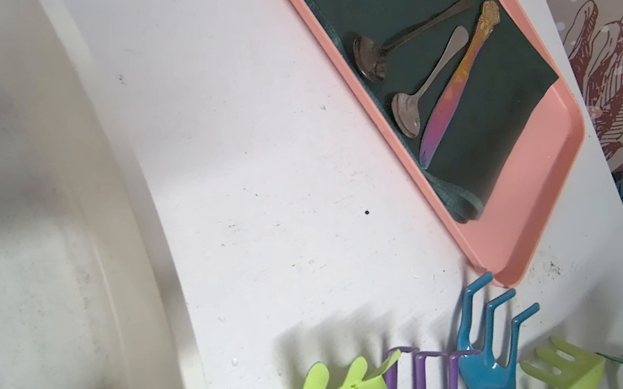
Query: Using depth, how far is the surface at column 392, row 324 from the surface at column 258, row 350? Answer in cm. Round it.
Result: 11 centimeters
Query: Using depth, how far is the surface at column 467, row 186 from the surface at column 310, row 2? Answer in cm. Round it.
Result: 19 centimeters
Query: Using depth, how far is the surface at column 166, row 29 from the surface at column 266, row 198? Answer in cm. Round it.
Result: 12 centimeters
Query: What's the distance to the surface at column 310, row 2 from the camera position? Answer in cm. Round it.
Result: 29 centimeters
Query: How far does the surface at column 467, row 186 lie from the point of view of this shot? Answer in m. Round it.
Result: 0.34 meters
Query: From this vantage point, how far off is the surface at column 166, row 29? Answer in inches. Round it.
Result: 9 inches
